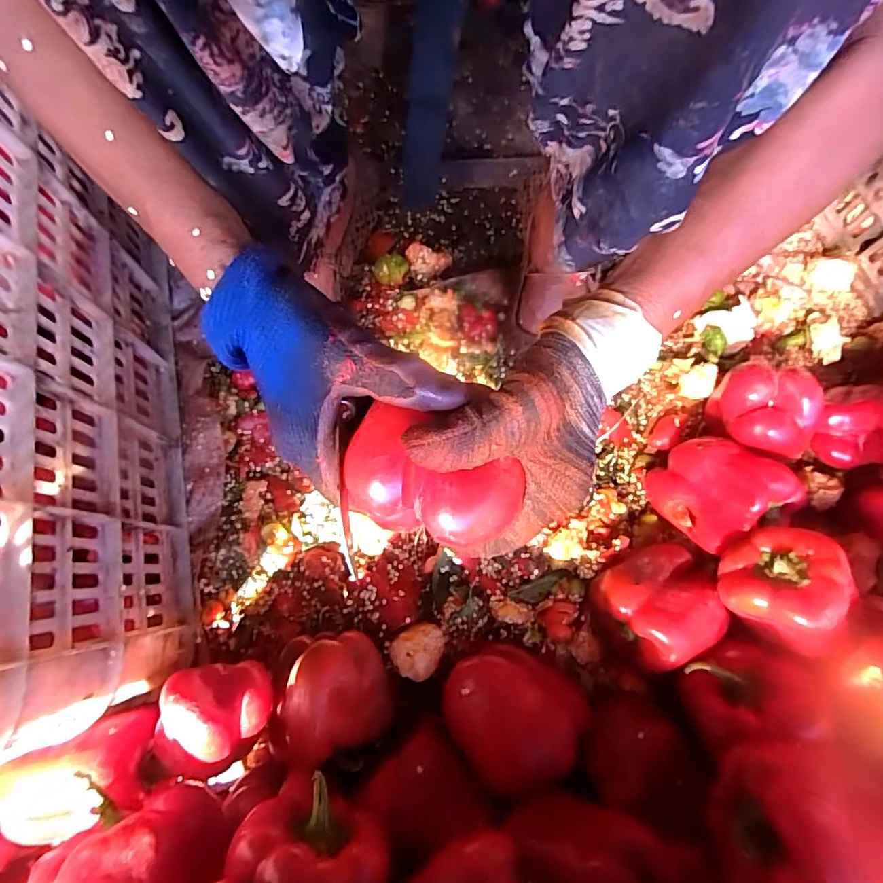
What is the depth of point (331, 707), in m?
0.331
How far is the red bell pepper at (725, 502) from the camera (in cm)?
40.8
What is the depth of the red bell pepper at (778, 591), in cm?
34.8
